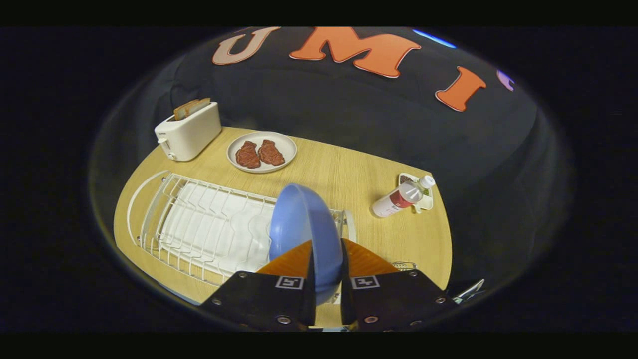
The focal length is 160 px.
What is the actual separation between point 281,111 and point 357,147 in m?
0.305

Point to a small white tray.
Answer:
[423,192]

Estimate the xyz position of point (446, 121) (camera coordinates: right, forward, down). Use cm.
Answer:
(43.8, 41.5, -26.3)

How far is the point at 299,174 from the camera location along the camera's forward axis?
0.437m

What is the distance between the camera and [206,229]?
28.2 cm

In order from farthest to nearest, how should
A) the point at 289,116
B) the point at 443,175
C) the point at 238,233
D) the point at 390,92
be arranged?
the point at 443,175 > the point at 289,116 > the point at 390,92 > the point at 238,233

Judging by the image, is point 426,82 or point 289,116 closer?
point 426,82

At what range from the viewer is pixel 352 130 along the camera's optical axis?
519 millimetres

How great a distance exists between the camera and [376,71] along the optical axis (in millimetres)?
321

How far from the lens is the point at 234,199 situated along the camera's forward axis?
340 millimetres

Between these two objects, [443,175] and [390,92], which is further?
[443,175]

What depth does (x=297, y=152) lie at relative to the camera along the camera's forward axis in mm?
472

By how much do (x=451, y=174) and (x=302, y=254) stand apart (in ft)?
2.786

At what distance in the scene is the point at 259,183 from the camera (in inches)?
15.43

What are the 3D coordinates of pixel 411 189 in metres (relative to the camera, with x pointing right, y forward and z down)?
(0.186, 0.310, 0.008)

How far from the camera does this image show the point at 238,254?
0.276 m

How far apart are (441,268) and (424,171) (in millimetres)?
454

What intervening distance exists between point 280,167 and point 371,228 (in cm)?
30.2
